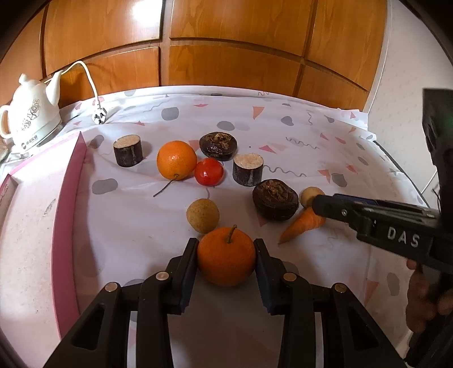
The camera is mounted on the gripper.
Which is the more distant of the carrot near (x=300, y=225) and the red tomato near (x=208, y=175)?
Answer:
red tomato
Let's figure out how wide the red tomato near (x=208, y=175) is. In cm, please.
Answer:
2.9
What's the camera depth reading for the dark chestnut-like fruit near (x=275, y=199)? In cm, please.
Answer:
14.7
